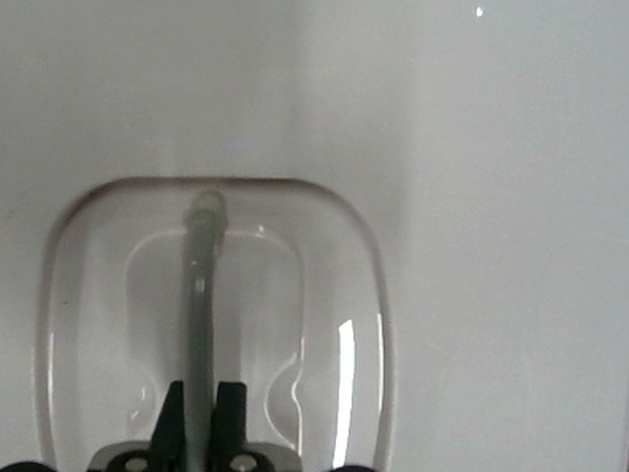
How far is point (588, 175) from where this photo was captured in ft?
0.55

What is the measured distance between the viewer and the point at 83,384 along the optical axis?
0.564 feet

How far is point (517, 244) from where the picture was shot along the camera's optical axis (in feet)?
0.56

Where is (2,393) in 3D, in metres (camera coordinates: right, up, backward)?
(-0.089, -0.045, -0.168)

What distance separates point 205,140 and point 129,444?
0.07 m

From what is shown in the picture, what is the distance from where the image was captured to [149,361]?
0.17 metres

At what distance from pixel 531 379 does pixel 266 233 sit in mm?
84

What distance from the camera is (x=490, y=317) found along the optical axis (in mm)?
173

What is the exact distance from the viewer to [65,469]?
0.582 feet

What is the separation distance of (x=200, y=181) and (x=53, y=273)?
1.93 inches

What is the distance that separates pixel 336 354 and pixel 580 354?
0.07 m

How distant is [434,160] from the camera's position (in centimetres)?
16.2

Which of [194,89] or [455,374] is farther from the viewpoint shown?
[455,374]

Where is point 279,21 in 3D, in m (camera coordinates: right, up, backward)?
(-0.009, 0.053, -0.150)

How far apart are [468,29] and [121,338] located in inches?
4.88

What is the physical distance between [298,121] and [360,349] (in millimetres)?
65

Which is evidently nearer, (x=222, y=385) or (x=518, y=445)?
(x=222, y=385)

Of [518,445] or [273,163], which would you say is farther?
[518,445]

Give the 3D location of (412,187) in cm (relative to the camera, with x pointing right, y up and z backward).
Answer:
(2.5, 1.3, -16.4)

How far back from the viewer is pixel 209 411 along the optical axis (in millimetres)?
149

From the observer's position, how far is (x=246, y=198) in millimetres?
163
